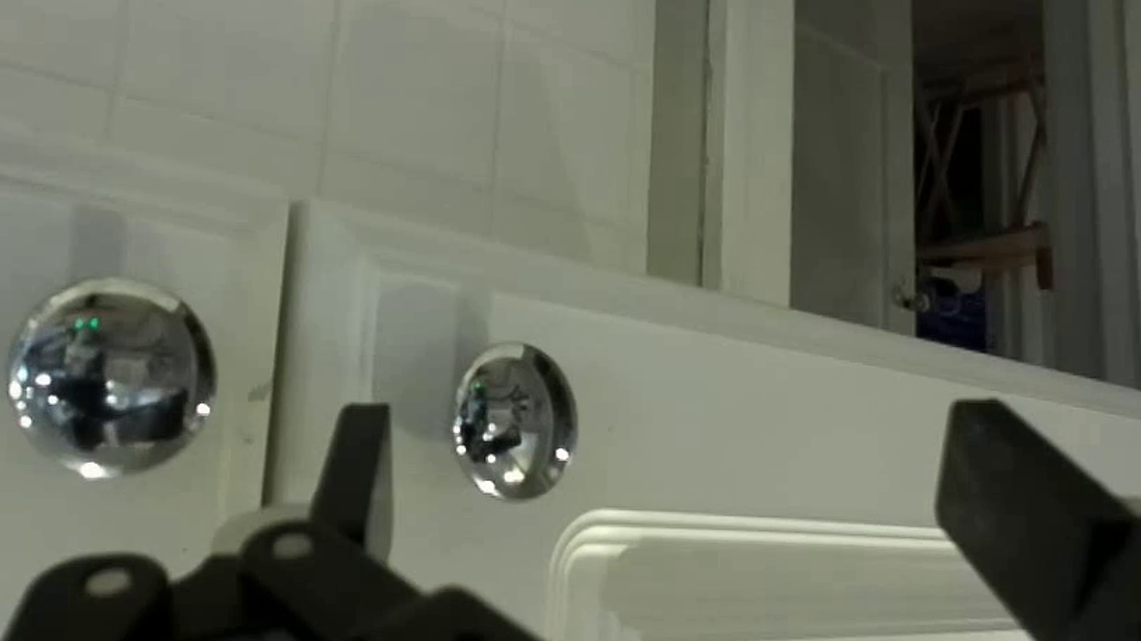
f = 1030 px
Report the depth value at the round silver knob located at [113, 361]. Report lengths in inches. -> Its depth is about 6.3 inches.
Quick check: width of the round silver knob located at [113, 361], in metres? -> 0.030 metres, roughly.
